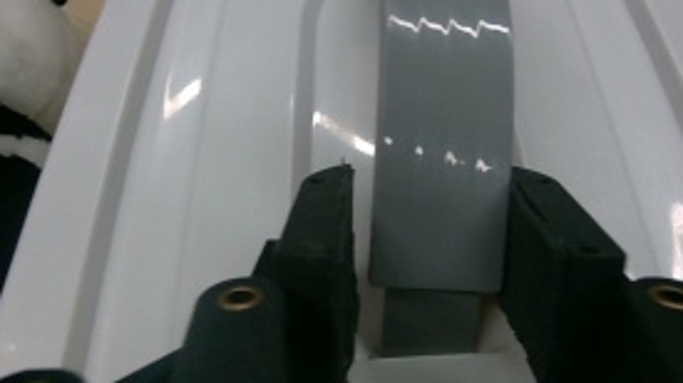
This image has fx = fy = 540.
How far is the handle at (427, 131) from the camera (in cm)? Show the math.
True size: about 2.4 cm
Endpoints: (379, 131), (513, 132)
Size in pixels = sqrt((513 - 379)^2 + (132 - 131)^2) = 134 px
Depth = focal length * true size / size in pixels = 540 * 2.4 / 134 = 9.7 cm
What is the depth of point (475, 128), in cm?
9.8
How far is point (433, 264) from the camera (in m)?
0.097
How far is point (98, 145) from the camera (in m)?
0.157
